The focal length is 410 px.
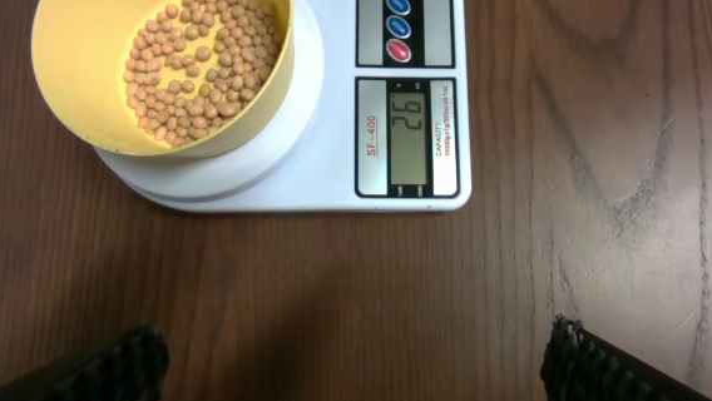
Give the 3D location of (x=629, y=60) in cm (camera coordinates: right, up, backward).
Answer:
(15.7, 8.0, -23.2)

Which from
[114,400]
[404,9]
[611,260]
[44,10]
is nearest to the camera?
[114,400]

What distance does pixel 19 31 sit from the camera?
0.289 m

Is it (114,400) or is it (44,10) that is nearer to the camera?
(114,400)

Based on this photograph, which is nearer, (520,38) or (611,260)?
(611,260)

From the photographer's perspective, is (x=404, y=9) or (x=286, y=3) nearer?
(x=286, y=3)

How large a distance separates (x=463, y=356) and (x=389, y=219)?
0.269 ft

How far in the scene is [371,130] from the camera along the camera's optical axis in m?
0.221

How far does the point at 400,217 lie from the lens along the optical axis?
0.751 feet

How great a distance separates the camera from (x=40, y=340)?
24.2cm

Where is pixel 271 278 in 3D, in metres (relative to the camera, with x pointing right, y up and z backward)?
(-0.048, -0.045, -0.231)

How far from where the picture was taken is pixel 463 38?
23.3 centimetres

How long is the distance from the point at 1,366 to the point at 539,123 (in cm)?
34.8

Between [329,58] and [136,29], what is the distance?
0.347ft

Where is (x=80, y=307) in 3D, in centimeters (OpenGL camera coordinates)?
(-16.6, -6.5, -24.3)

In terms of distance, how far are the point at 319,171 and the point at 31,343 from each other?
0.671ft

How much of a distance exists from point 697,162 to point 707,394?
11.8cm

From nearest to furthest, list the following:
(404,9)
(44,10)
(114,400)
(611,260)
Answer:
(114,400) → (44,10) → (611,260) → (404,9)

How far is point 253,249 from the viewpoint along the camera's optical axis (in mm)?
236

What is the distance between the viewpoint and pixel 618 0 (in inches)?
9.43

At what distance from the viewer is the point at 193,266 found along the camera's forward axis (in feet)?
0.782

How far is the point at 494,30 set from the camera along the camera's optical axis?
9.63 inches

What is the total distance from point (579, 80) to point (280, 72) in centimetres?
17.3
